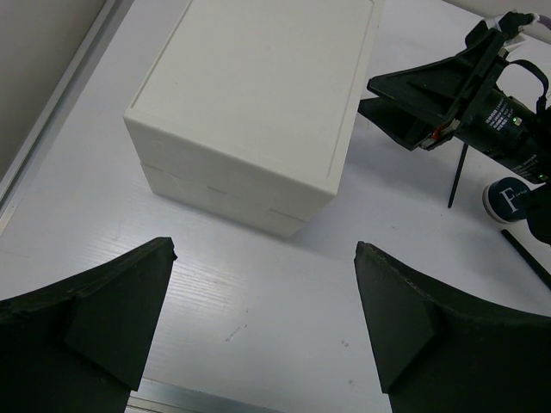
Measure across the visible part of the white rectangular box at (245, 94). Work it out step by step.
Physical size ≈ 16.4 cm
Edge pixels: (151, 70), (352, 123)
Apparent size = √((352 - 151)² + (123 - 70)²) = 208 px
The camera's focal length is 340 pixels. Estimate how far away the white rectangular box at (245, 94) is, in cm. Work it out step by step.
Depth = focal length · physical size / apparent size = 340 · 16.4 / 208 = 26.8 cm
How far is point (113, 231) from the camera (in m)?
0.370
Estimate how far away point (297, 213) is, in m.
0.315
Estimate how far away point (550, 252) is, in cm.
47.9
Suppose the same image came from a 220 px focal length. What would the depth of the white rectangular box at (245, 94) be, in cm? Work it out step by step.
Depth = focal length · physical size / apparent size = 220 · 16.4 / 208 = 17.3 cm
